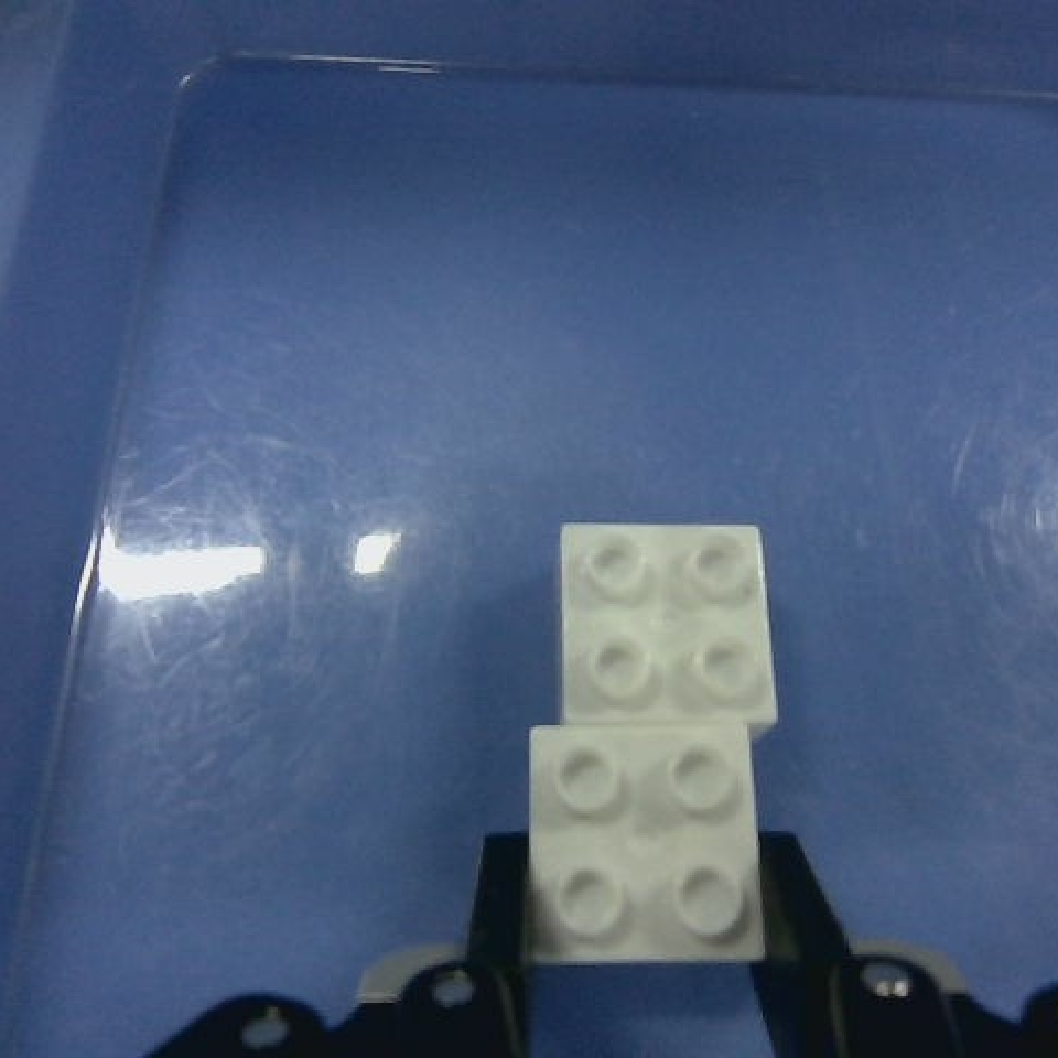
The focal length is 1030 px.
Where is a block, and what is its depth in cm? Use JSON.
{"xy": [644, 860], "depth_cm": 14.3}
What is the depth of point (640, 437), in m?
0.19
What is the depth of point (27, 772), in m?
0.16
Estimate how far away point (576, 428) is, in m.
0.19
